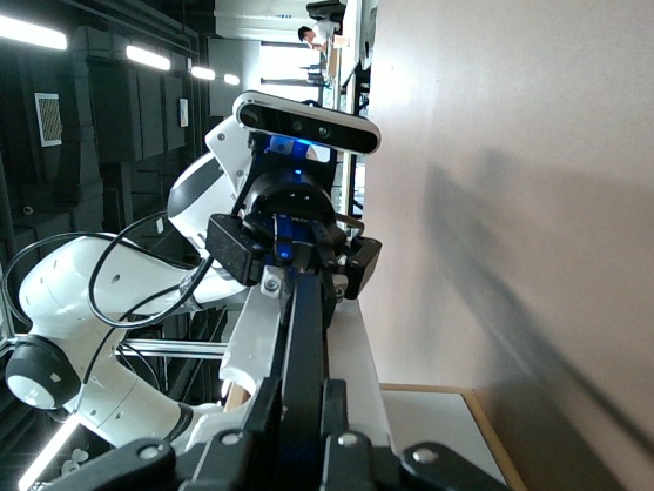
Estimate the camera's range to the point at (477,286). 39.7 centimeters.
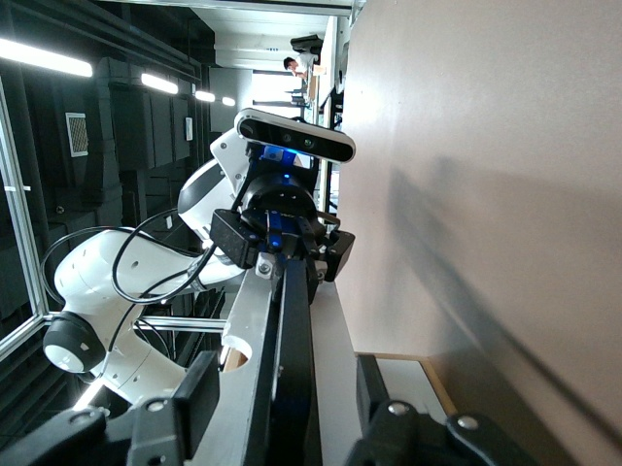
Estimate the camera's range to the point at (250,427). 12.9 centimeters.
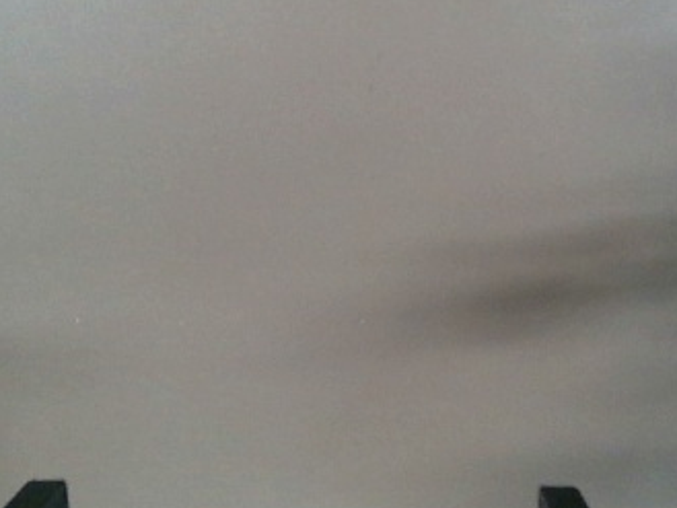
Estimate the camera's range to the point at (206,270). 57.8 centimeters.
